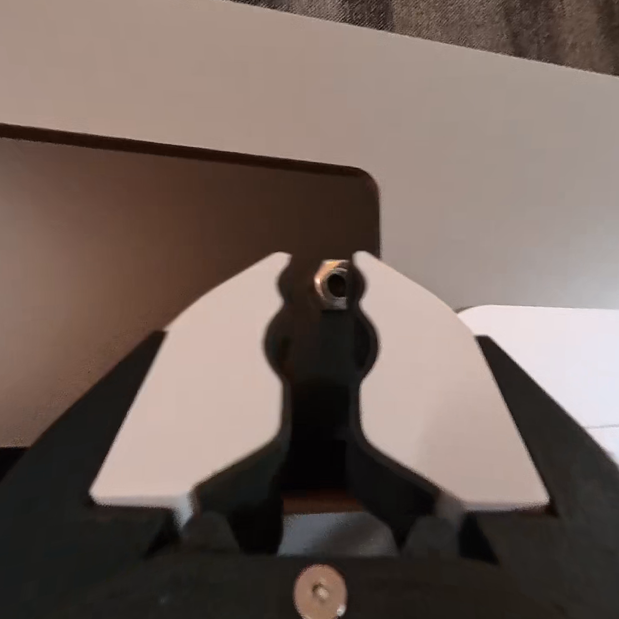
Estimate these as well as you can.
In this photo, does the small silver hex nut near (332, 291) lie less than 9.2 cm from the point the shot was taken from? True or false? false
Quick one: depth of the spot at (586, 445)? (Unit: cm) 7.3
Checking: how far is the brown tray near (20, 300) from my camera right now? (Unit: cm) 13.3
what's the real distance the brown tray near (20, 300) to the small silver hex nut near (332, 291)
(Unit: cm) 9.3
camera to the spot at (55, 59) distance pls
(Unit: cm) 14.6
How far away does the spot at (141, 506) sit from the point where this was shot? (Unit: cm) 6.6
